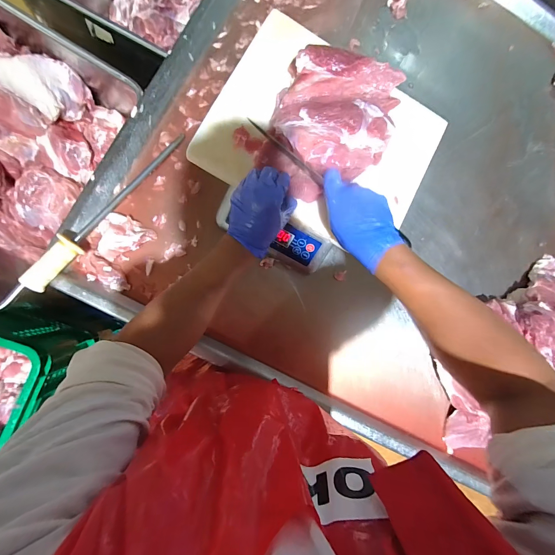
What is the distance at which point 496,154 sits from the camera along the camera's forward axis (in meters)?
0.690

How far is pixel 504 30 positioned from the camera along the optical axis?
73.3 centimetres

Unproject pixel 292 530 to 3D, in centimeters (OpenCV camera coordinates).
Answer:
(0.9, 15.9, 17.5)

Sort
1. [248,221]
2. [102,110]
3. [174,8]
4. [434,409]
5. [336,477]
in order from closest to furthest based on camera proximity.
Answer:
1. [336,477]
2. [248,221]
3. [434,409]
4. [102,110]
5. [174,8]

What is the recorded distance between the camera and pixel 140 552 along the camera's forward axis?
15.0 cm

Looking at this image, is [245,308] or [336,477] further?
[245,308]

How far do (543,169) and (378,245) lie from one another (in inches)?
26.01

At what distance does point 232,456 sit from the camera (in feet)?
0.768

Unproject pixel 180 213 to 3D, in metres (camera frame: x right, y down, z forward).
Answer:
(-0.198, -0.129, 0.573)

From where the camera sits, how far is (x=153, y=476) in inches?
7.87

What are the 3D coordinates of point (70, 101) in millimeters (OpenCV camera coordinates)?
(-603, -510, 818)

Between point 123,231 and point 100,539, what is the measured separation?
1.592 feet

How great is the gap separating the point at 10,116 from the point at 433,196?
45.23 inches

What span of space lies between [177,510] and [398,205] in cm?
49.8

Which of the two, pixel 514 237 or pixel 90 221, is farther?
pixel 514 237

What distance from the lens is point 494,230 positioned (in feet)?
2.245

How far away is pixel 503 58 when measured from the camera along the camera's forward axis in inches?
28.78

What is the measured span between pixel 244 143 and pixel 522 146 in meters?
0.697

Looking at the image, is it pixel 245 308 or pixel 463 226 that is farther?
pixel 463 226

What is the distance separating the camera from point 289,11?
643mm

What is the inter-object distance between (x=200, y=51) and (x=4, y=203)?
0.738m

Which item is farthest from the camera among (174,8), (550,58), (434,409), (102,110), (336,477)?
(174,8)

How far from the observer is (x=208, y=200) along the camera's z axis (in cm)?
57.9
